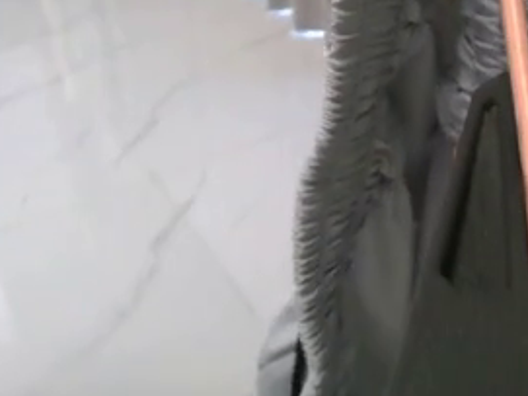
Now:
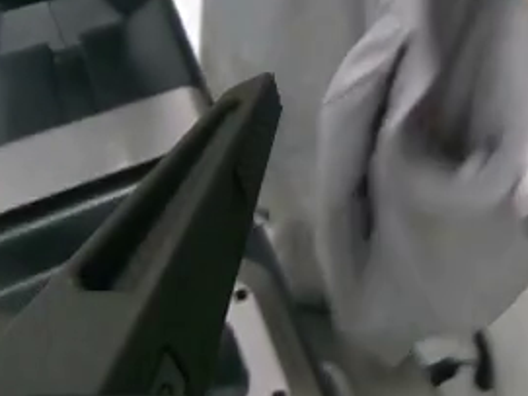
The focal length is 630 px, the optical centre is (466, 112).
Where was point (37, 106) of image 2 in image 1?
out of view
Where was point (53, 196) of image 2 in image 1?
out of view
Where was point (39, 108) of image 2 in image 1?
out of view
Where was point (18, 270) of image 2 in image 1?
out of view
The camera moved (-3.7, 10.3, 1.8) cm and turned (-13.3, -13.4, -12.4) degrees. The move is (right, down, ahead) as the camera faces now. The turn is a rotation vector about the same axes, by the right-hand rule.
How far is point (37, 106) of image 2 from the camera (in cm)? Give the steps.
In image 1: out of view, so can't triangulate
Depth by eye ≈ 41.2 cm
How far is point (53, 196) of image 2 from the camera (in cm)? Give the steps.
In image 1: out of view, so can't triangulate
Depth by eye ≈ 36.8 cm
